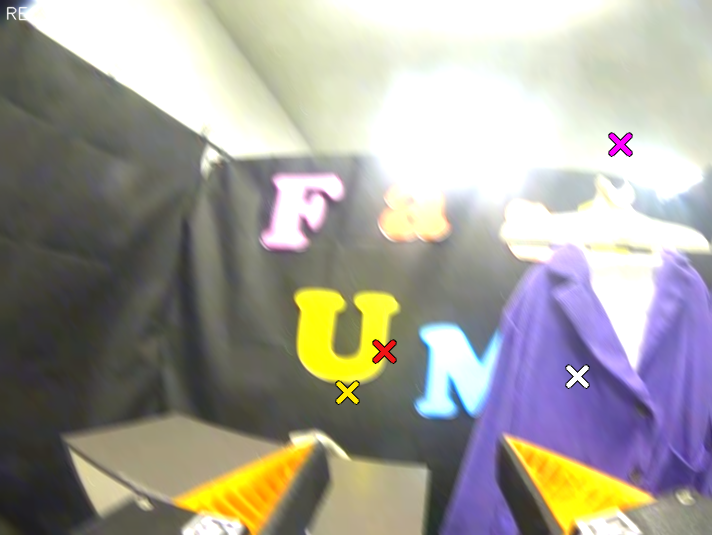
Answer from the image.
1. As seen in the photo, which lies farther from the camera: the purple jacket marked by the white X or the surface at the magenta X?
The surface at the magenta X.
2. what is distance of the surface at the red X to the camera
40.2 in.
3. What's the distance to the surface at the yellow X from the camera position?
38.9 in.
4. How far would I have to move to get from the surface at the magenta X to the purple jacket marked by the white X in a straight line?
106.1 in.
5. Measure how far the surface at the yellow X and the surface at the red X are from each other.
7.1 in.
